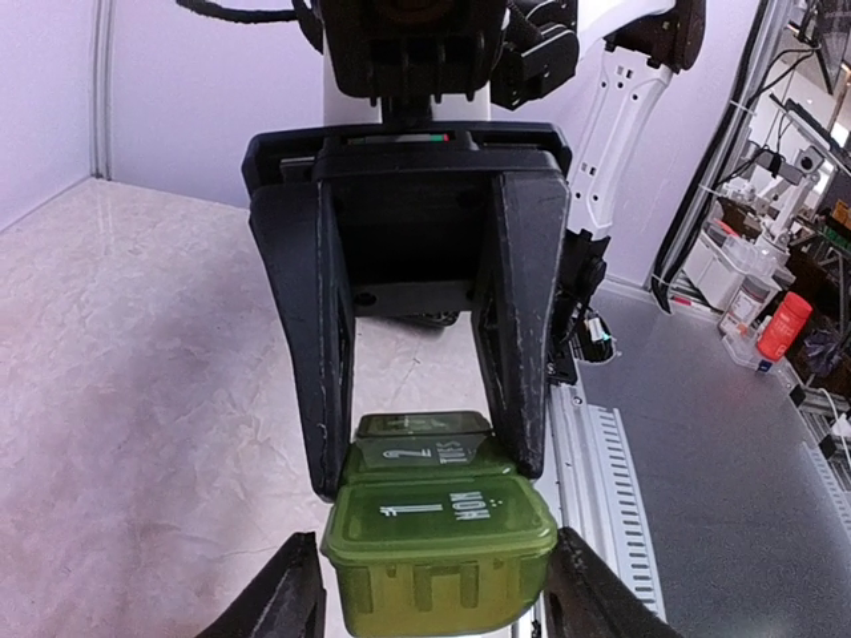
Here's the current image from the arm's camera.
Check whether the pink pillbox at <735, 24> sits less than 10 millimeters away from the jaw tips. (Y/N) no pink pillbox in this image
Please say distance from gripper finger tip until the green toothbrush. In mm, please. no green toothbrush in view
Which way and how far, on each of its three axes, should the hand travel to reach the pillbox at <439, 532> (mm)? right: 1 millimeter, up: 21 millimeters, back: 11 millimeters
